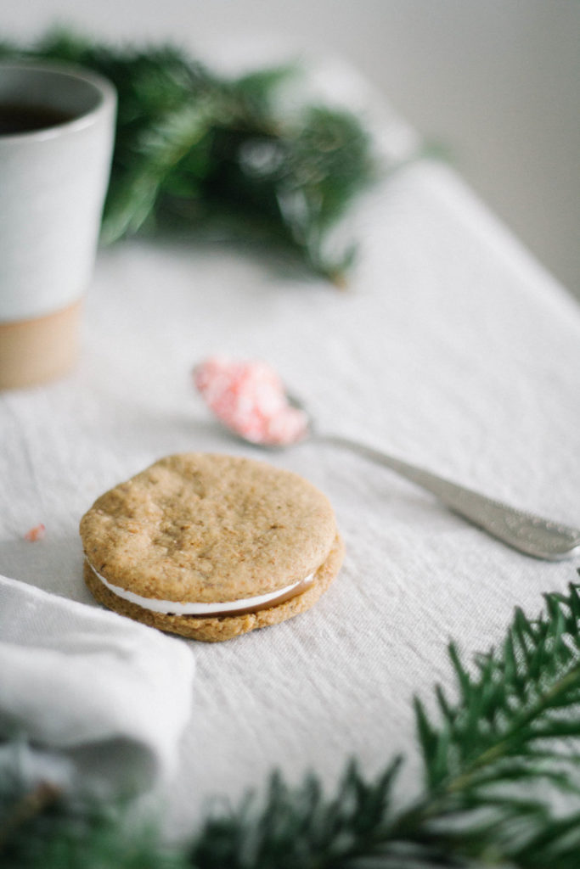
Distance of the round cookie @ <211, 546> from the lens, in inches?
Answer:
~12.6 inches
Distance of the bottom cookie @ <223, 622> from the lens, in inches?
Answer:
~12.3 inches
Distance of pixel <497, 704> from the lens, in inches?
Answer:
~11.0 inches
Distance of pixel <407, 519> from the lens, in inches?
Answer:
~14.7 inches
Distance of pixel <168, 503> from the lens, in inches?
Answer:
~13.2 inches
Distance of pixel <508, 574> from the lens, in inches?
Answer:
~13.7 inches
